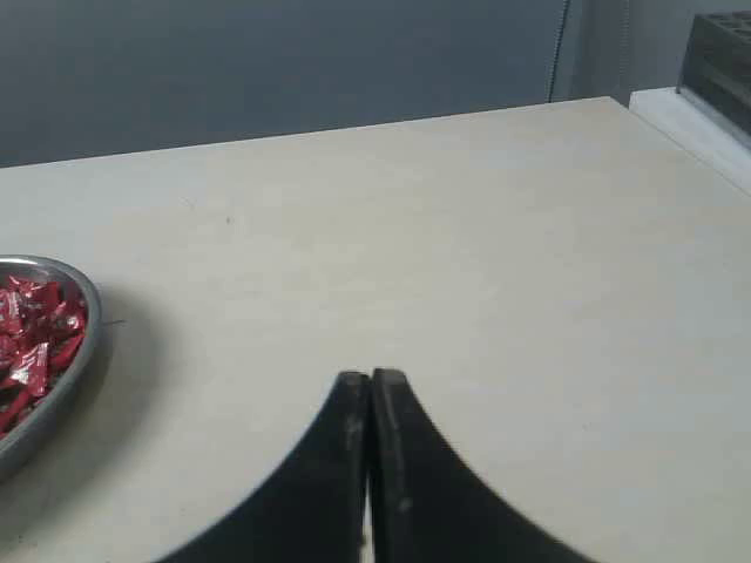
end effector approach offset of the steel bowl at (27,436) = 0.147 meters
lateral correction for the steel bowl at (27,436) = left
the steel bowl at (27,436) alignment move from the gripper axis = 0.174 meters left / 0.118 meters down
